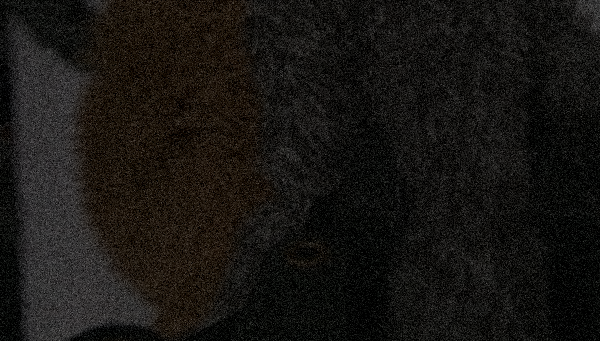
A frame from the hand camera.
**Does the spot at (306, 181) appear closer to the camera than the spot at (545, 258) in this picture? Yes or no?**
No

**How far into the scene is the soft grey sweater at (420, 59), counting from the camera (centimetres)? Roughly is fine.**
9 cm

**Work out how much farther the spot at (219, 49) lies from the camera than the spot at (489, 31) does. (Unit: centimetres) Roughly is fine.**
8 cm

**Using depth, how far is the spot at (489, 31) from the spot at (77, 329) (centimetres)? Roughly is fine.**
21 cm

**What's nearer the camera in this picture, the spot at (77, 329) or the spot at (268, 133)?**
The spot at (268, 133)

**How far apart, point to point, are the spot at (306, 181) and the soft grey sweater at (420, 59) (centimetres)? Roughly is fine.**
3 cm

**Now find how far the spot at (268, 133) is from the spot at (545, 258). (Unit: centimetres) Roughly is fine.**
6 cm

